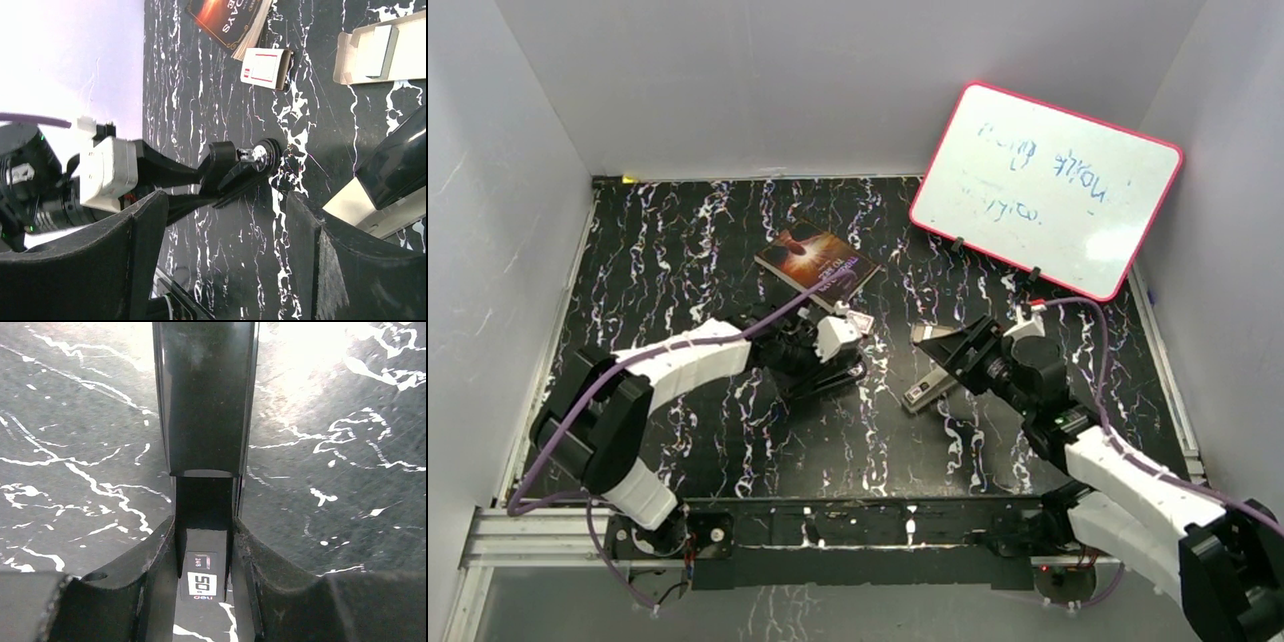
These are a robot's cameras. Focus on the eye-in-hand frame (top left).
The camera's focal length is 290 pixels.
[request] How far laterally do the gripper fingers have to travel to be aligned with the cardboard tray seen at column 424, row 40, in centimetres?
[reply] Right by 12.2 centimetres
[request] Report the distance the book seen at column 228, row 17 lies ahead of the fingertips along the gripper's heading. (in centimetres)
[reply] About 29.2 centimetres
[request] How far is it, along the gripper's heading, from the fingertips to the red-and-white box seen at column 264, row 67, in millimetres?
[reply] About 189 millimetres
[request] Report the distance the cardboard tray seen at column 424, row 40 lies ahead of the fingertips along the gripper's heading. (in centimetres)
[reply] About 8.7 centimetres
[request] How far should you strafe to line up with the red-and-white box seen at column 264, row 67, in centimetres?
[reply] Right by 3.5 centimetres
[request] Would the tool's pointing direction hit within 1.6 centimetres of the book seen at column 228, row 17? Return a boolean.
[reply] False
